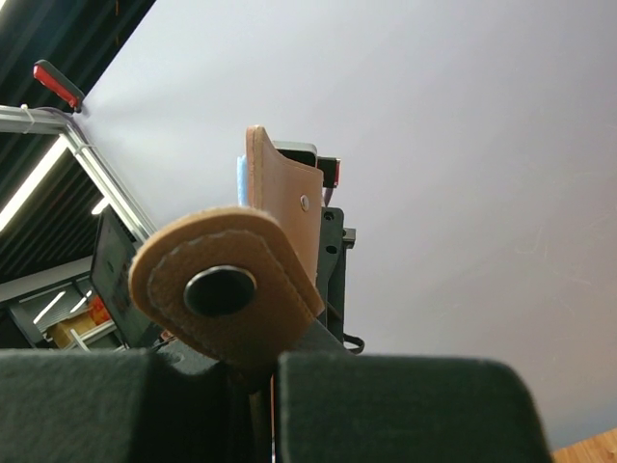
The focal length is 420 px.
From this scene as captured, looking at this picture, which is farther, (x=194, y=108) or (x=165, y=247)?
(x=194, y=108)

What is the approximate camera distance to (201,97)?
27.39 inches

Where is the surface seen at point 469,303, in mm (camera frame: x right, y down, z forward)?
(238, 107, 632)

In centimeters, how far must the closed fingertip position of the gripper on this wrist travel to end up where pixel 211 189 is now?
59.7

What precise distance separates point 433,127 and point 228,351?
1.923 ft

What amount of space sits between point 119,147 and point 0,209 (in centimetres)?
295.8

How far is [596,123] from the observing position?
1.795ft

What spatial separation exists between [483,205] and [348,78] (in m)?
0.27

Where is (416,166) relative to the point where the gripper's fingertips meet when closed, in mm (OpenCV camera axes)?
(173, -114, 470)

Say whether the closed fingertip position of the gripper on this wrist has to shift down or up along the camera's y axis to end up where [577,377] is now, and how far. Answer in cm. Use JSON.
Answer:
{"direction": "down", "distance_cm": 18.8}

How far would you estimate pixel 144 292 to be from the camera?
0.06 m

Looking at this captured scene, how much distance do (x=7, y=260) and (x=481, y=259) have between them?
423.5cm

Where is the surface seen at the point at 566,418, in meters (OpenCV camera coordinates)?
(0.019, 0.014, 0.032)

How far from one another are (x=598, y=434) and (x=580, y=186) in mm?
353

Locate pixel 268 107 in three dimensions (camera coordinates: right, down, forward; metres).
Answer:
(-0.065, -0.200, 0.665)

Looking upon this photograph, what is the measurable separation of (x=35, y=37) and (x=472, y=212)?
8.502 feet

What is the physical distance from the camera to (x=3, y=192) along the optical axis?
9.484 ft

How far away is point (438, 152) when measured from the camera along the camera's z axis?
607mm

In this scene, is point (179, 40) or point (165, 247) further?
point (179, 40)

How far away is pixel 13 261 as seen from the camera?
369.3cm

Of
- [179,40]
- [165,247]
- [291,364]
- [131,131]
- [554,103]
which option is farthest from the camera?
[131,131]

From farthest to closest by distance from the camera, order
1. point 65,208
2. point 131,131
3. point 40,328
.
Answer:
point 40,328 > point 65,208 > point 131,131

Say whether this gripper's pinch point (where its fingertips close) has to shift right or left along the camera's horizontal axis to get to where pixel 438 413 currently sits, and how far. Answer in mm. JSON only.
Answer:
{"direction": "right", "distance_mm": 24}

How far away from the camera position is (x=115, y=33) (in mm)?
2604

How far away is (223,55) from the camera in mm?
673

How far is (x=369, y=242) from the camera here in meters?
0.66

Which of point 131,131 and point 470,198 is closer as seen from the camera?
point 470,198
